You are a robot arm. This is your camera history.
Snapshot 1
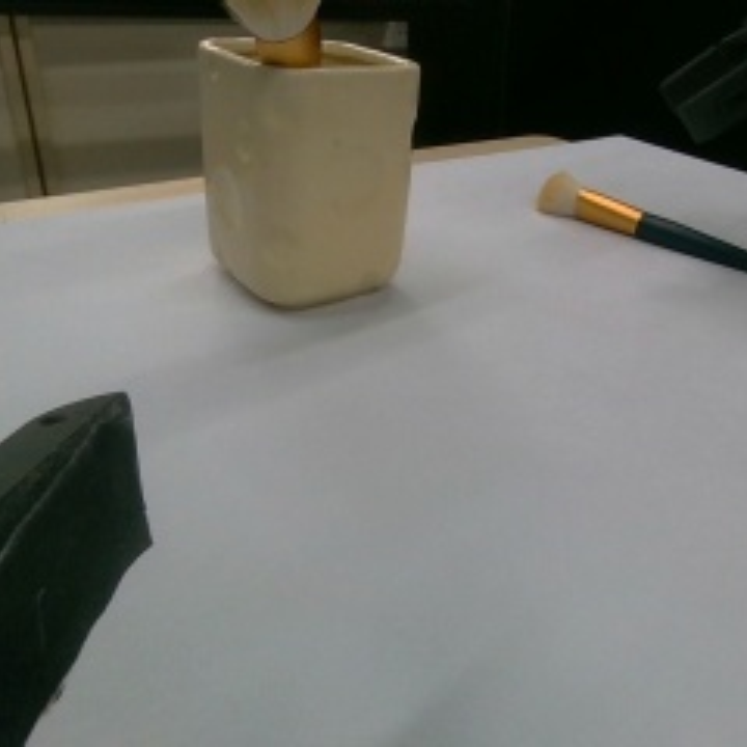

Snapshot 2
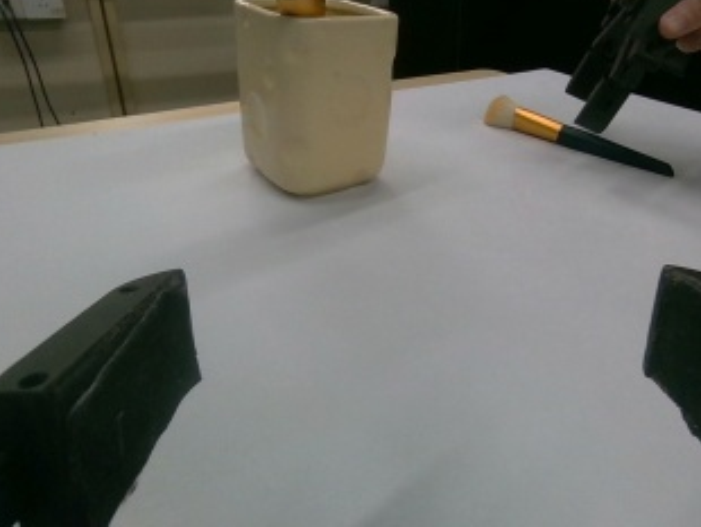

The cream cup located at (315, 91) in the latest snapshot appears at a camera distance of 279 mm.
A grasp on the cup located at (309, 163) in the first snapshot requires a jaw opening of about 97 mm.
